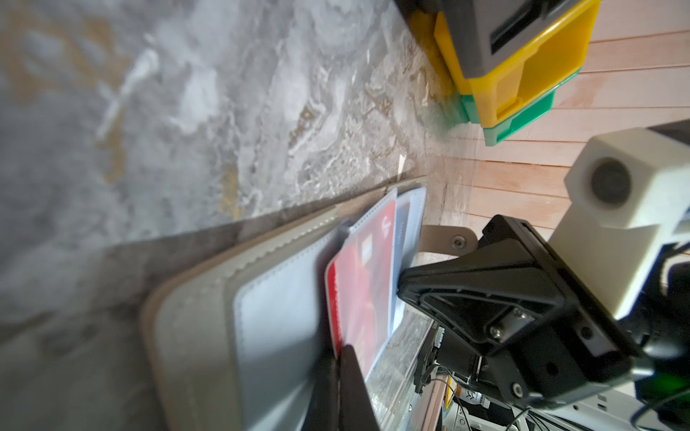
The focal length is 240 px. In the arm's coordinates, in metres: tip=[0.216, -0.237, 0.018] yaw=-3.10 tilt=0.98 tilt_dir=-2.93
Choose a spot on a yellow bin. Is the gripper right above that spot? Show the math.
Yellow bin: at (550, 59)
Where the gripper would land: (317, 351)
Offset right in the image ≈ 0.200 m
Offset up in the image ≈ 0.130 m
Image right, in the arm's axes = (cos(yaw), sin(yaw)) = (cos(-3.10), sin(-3.10)) = (-0.999, -0.042)
Image up, in the arm's axes = (-sin(yaw), cos(yaw)) = (0.042, -0.999)
Move = offset right * image right + offset up * image up = 0.200 * (-0.999, -0.042) + 0.130 * (0.042, -0.999) = (-0.194, -0.138) m
Target = tip + move = (0.216, -0.237) + (-0.194, -0.138) = (0.022, -0.375) m
Distance to move = sqrt((-0.194)^2 + (-0.138)^2) = 0.238 m
Lined up (within 0.02 m)? 0.238 >= 0.02, so no
